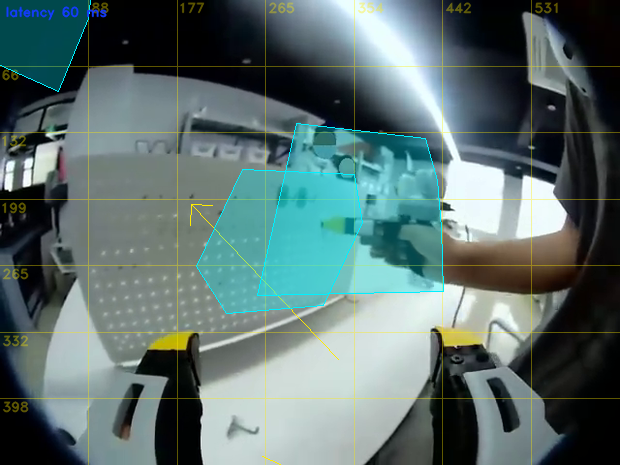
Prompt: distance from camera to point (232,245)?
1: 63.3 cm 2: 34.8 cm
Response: 2: 34.8 cm

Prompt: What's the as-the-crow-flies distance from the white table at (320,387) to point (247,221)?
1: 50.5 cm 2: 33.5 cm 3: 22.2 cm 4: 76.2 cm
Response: 2: 33.5 cm

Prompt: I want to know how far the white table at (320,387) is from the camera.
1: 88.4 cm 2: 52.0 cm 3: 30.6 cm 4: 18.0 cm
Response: 3: 30.6 cm

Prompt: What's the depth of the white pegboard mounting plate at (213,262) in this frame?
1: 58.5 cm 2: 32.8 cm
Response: 2: 32.8 cm

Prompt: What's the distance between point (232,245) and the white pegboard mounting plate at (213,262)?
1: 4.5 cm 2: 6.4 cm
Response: 1: 4.5 cm

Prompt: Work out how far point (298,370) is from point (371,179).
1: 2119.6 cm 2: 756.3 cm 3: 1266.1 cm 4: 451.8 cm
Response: 4: 451.8 cm

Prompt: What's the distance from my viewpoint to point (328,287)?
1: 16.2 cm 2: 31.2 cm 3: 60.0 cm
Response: 3: 60.0 cm

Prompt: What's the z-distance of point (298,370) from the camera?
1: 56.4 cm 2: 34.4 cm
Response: 2: 34.4 cm

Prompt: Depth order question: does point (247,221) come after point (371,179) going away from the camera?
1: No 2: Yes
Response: 1: No

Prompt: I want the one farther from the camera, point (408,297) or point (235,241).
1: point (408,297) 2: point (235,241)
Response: 1: point (408,297)

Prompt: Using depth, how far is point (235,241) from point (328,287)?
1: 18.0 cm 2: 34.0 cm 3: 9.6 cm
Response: 2: 34.0 cm

